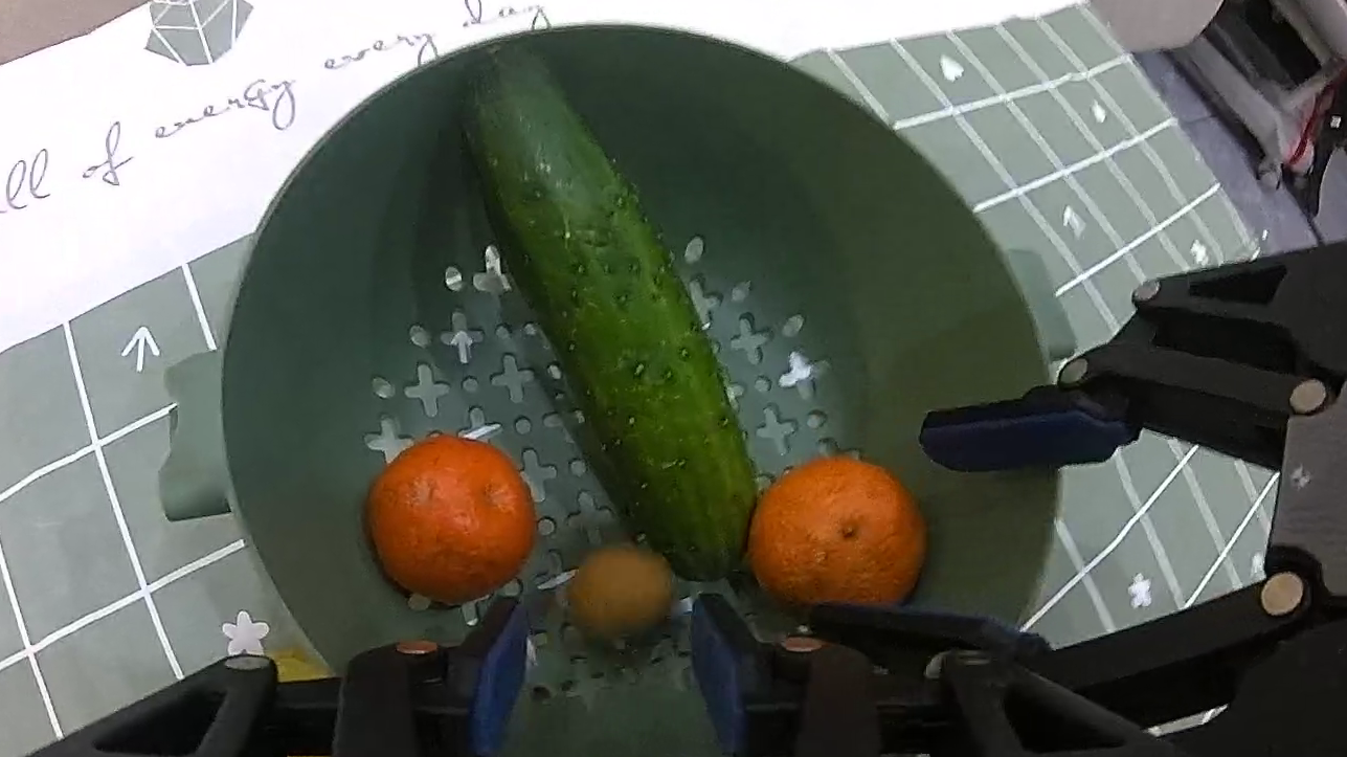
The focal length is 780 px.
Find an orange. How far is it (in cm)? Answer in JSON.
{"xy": [449, 510], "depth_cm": 18.8}
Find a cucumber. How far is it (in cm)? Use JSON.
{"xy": [601, 283], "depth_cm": 18.3}
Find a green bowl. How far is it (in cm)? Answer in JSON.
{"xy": [856, 302], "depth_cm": 23.9}
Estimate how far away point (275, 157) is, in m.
0.25
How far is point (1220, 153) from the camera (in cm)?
111.0
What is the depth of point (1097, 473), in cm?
27.6
